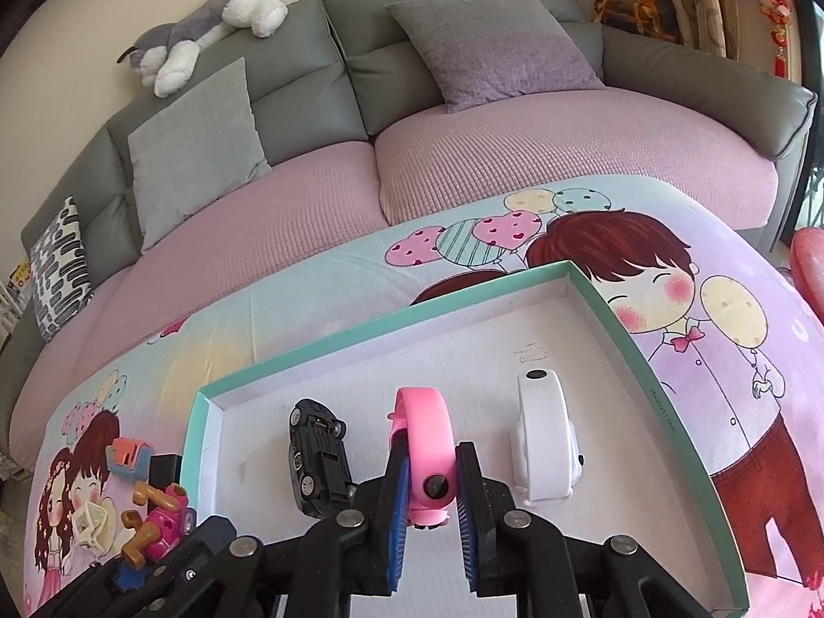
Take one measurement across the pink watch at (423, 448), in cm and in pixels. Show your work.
Physical span ≈ 5.1 cm
Edge pixels: (411, 387), (438, 525)
Span in the image = √((438 − 411)² + (525 − 387)²) = 141 px
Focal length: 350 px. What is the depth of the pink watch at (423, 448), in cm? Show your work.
Depth = focal length × physical span ÷ span in the image = 350 × 5.1 ÷ 141 = 12.7 cm
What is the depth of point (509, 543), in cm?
7.2
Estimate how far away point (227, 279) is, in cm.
41.0
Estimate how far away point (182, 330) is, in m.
0.354
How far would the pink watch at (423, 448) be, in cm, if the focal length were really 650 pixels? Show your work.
Depth = focal length × physical span ÷ span in the image = 650 × 5.1 ÷ 141 = 23.5 cm
